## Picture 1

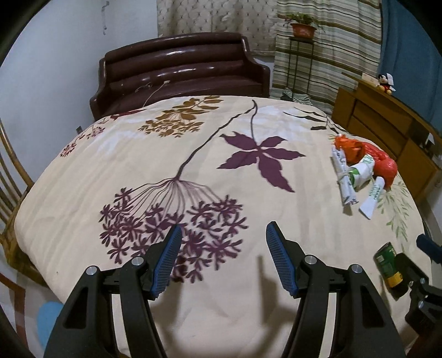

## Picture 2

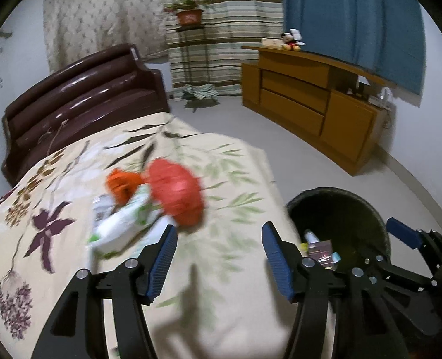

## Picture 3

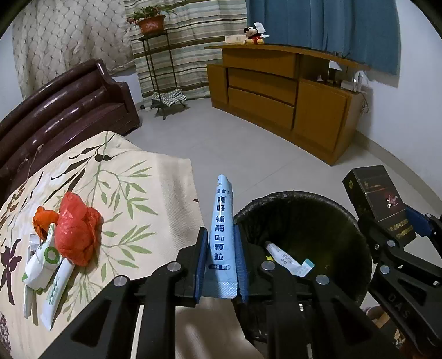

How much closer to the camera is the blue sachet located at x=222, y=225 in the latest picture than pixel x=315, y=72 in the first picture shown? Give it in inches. 55.8 inches
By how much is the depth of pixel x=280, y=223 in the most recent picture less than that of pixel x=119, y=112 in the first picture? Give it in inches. 35.8 inches
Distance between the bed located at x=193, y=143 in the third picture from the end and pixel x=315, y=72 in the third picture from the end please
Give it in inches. roughly 86.6 inches
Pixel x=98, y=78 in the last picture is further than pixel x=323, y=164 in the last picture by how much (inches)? roughly 17.4 inches
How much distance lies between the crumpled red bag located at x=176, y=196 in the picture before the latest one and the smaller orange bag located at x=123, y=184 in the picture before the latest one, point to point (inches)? roughly 2.8 inches
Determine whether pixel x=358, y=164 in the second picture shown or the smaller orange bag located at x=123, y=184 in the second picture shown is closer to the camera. the smaller orange bag located at x=123, y=184 in the second picture shown
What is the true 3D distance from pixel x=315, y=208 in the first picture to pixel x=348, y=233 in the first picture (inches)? roughly 2.0 inches
